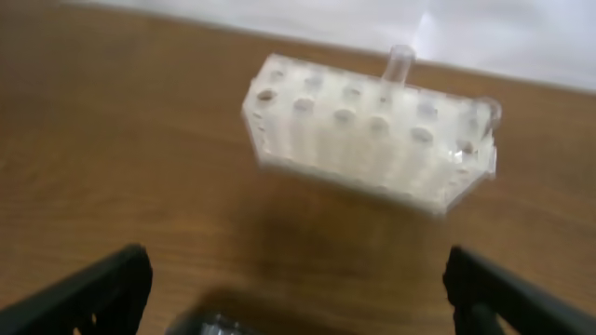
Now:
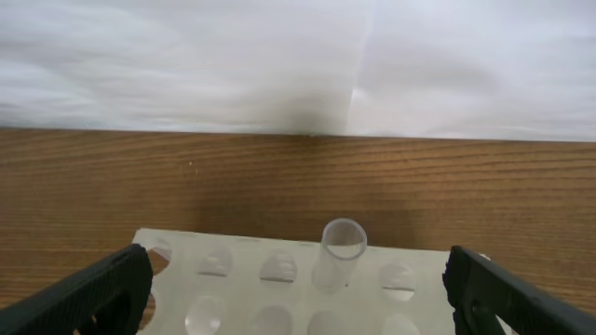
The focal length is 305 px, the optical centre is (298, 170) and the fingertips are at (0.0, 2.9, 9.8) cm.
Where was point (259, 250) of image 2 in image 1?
[341, 81]
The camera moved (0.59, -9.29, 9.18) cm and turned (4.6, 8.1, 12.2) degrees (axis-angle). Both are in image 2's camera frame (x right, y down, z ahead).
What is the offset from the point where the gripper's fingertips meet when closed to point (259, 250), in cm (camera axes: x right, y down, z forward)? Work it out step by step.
Match in image 1: (341, 81)
Lens distortion: small
Corrected for the turn = (341, 81) rotated by (-4.6, -8.1, -12.2) degrees = (281, 105)
Parallax in y = 105 − 250 = -145 px
Pixels from centre = 105 − 170 = -65 px
Depth = (focal length × move down − pixels from centre × move ahead) ÷ parallax = (305 × (-9.29) − (-65) × 9.18) ÷ (-145) = (-2833.45 − (-596.7)) ÷ (-145) = -2236.75 ÷ (-145) = 15.4 cm
Right of the camera = (x − centre x) × depth ÷ focal length = (259 − 298) × 15.4 ÷ 305 = -2.0 cm
Down from the camera = (y − centre y) × depth ÷ focal length = (250 − 170) × 15.4 ÷ 305 = 4.0 cm
Offset = (right, down, depth) − fingertips = (-2.0, 4.0, 15.4) − (0.0, 2.9, 9.8) = (-2.0, 1.1, 5.6) cm
Between the fingers? no
